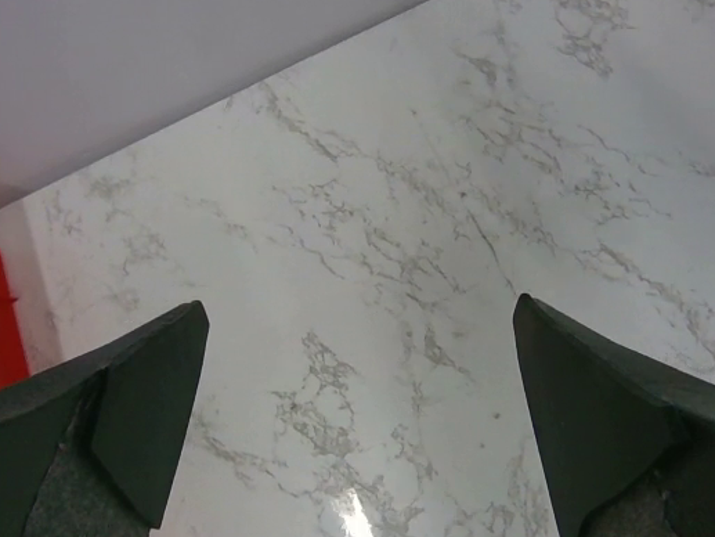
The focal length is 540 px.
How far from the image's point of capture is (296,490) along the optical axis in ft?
1.282

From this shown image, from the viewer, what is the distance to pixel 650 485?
0.265 ft

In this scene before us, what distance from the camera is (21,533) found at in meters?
0.073

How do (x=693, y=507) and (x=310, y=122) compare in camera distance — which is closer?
(x=693, y=507)

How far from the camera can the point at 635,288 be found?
1.271ft

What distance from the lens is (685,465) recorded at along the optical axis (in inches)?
2.84

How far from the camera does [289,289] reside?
424 mm

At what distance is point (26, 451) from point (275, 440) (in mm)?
344

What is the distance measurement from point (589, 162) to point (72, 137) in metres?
0.418

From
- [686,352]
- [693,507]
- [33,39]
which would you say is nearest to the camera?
[693,507]

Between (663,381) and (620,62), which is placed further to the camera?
(620,62)

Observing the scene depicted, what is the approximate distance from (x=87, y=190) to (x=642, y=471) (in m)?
0.487

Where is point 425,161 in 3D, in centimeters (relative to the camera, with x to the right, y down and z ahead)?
(5.4, -8.6, 43.2)

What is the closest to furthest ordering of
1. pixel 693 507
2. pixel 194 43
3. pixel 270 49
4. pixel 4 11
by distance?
pixel 693 507 → pixel 4 11 → pixel 194 43 → pixel 270 49

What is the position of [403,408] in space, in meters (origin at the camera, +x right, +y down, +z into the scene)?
(0.033, 0.100, 0.393)

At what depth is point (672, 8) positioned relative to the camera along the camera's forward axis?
43.0 cm

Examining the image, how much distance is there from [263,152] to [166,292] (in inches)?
5.47

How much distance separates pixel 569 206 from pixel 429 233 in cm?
10.7

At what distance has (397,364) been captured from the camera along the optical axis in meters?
0.400

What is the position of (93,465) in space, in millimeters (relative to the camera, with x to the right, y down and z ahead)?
(-43, 32, 90)

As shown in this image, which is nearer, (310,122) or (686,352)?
(686,352)

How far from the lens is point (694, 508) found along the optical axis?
70 millimetres
